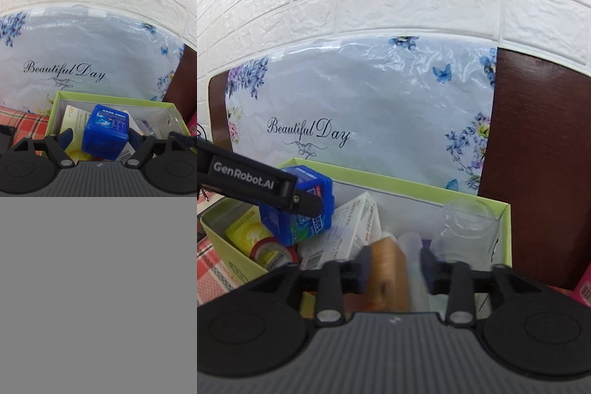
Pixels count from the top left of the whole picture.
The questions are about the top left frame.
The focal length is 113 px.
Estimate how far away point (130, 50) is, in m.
0.18
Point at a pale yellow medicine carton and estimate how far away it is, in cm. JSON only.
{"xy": [72, 121], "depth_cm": 18.2}
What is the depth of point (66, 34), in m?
0.16
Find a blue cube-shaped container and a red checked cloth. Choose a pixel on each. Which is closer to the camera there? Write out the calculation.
Blue cube-shaped container: pixel (106, 134), depth ≈ 12.8 cm
Red checked cloth: pixel (17, 121), depth ≈ 23.4 cm
Depths: 12.8 < 23.4
Answer: blue cube-shaped container
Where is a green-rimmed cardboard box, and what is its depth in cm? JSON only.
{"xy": [131, 100], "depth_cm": 23.1}
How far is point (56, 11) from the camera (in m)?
0.13
